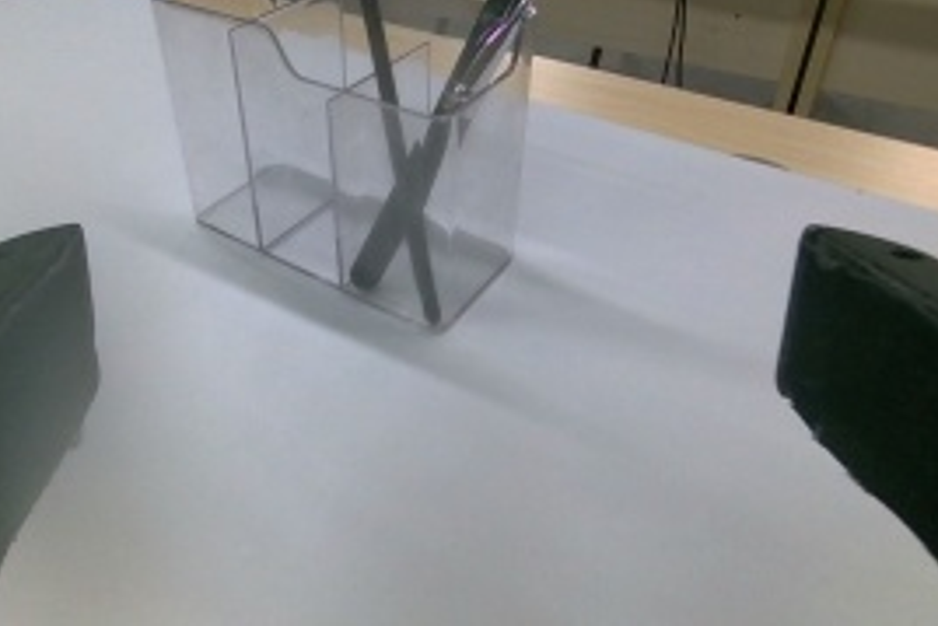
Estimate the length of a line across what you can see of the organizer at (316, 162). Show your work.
Real size ~ 13.3 cm
Edge pixels: (172, 104), (518, 175)
Size in the image = sqrt((518 - 172)**2 + (175 - 104)**2) = 353 px
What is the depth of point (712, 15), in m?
1.375
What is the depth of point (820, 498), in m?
0.206
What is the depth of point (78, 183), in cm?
35.6
